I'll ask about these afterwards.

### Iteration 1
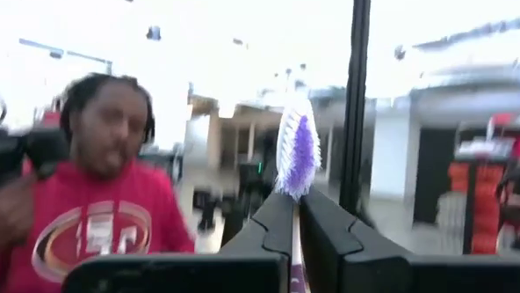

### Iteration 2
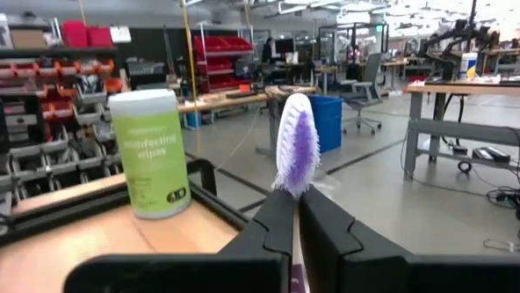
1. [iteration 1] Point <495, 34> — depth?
3.35 m.

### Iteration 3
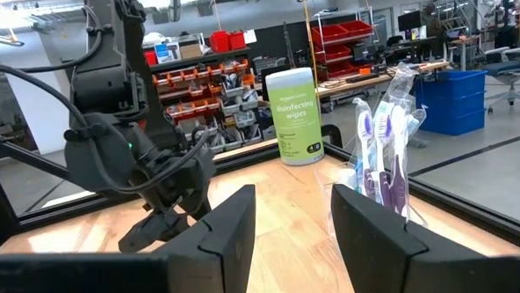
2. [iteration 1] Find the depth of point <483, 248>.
1.99 m.
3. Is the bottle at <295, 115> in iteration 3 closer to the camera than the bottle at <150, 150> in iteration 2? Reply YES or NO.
NO.
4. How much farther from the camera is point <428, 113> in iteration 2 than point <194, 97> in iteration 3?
0.48 m.
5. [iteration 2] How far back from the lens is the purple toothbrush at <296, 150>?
0.10 m.
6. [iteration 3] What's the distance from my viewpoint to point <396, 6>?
5.15 m.
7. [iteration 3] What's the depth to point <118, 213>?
0.61 m.
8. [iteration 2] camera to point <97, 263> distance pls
0.04 m.
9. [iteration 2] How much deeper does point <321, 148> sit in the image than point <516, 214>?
1.44 m.
